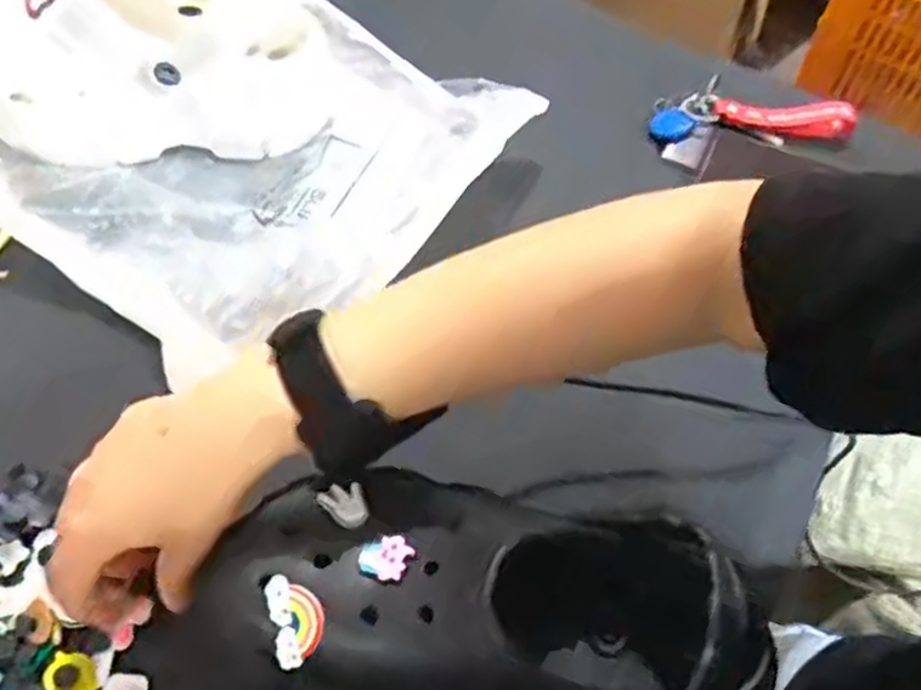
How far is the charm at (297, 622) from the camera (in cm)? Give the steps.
Endpoints: (278, 574), (296, 669)
Real size ~ 4.2 cm
Size in the image = sqrt((296 - 278)**2 + (669 - 574)**2) = 97 px
Focal length ~ 810 px
Depth = focal length * real size / size in the image = 810 * 4.2 / 97 = 35.1 cm
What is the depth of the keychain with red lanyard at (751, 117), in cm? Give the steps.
Endpoints: (652, 113), (859, 112)
Real size ~ 15.0 cm
Size in the image = sqrt((859 - 652)**2 + (113 - 112)**2) = 207 px
Depth = focal length * real size / size in the image = 810 * 15.0 / 207 = 58.7 cm
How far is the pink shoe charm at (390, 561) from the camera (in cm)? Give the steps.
Endpoints: (357, 557), (416, 557)
Real size ~ 2.6 cm
Size in the image = 416 - 357 = 59 px
Depth = focal length * real size / size in the image = 810 * 2.6 / 59 = 35.7 cm
